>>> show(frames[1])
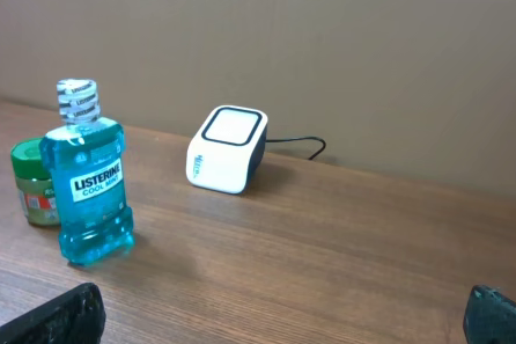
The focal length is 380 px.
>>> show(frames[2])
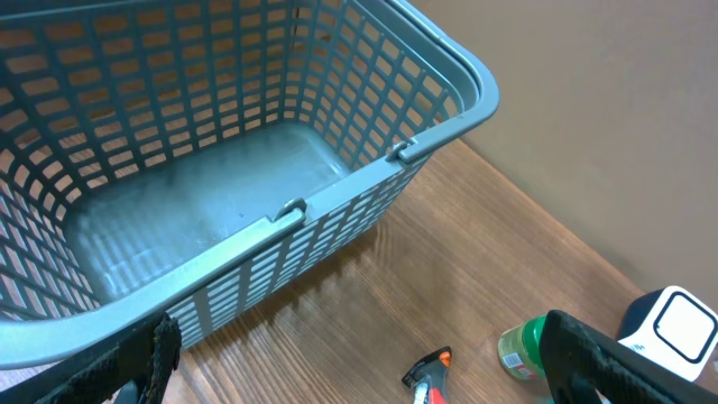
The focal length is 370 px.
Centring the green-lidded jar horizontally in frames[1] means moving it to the right.
